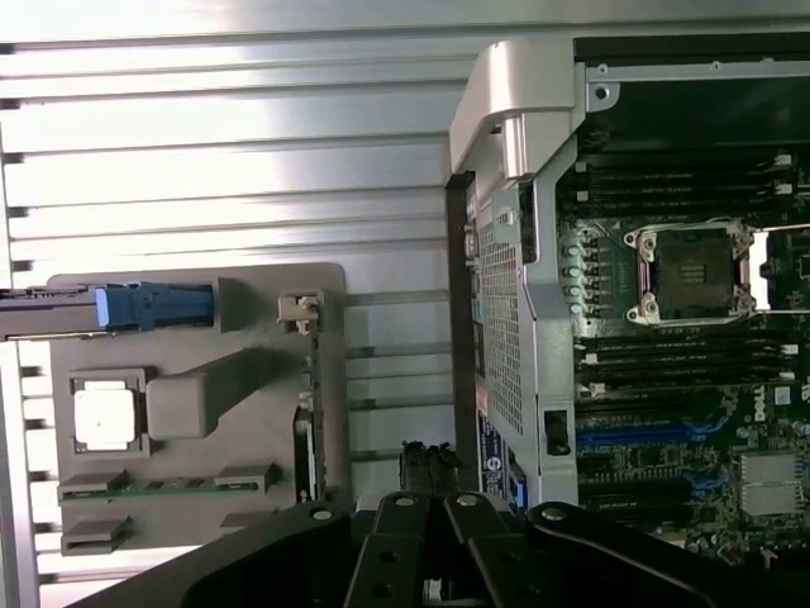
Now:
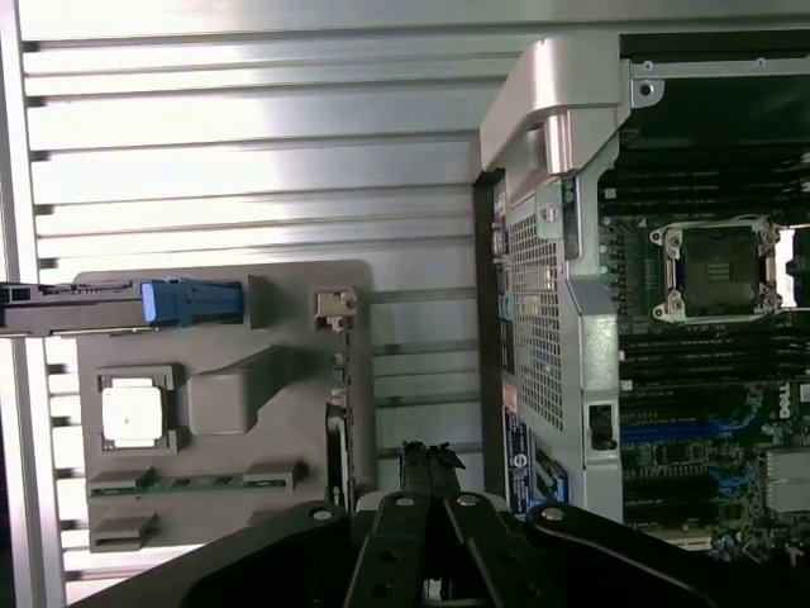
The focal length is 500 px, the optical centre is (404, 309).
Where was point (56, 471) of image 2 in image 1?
[30, 474]
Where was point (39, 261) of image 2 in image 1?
[13, 264]
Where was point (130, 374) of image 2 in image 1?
[103, 377]
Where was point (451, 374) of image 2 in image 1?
[425, 376]
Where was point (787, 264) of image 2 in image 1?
[762, 266]
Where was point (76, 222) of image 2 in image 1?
[51, 224]
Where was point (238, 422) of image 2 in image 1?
[197, 426]
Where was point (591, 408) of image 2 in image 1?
[546, 413]
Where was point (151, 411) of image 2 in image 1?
[123, 413]
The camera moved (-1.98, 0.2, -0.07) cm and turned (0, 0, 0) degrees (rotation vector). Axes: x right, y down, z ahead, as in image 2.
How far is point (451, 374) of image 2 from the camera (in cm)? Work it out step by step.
Same point in image 1: (425, 376)
Lens distortion: small
With the camera's turn undone = (425, 376) rotated by (0, 0, 0) degrees = (425, 376)
Parallax in x = 425 - 451 = -26 px
Pixels from centre = 425 - 404 = 21 px
Depth = (focal length * move right - pixels from centre * move ahead) / parallax = (500 * (-1.98) - 21 * (-0.07)) / (-26) = (-990 - (-1.47)) / (-26) = -988.53 / (-26) = 38.0 cm
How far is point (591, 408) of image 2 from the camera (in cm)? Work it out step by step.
Same point in image 1: (546, 413)
Lens distortion: small
With the camera's turn undone = (546, 413) rotated by (0, 0, 0) degrees = (546, 413)
Parallax in x = 546 - 591 = -45 px
Pixels from centre = 546 - 404 = 142 px
Depth = (focal length * move right - pixels from centre * move ahead) / parallax = (500 * (-1.98) - 142 * (-0.07)) / (-45) = (-990 - (-9.94)) / (-45) = -980.06 / (-45) = 21.8 cm
